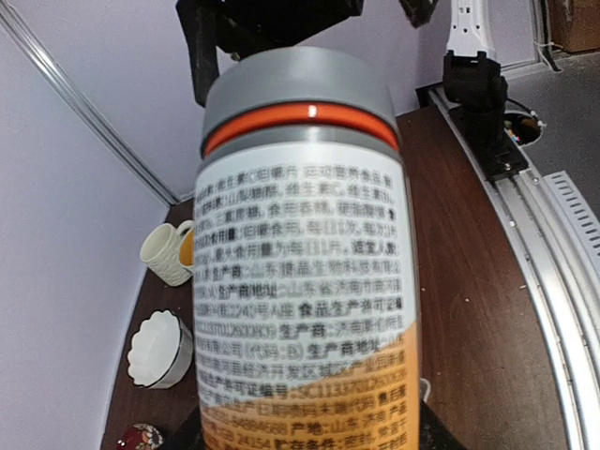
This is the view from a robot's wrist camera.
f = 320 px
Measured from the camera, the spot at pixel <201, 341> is 56 millimeters away.
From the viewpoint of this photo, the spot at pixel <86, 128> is 628 millimeters away.
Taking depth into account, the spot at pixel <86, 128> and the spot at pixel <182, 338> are 593 millimeters apart.
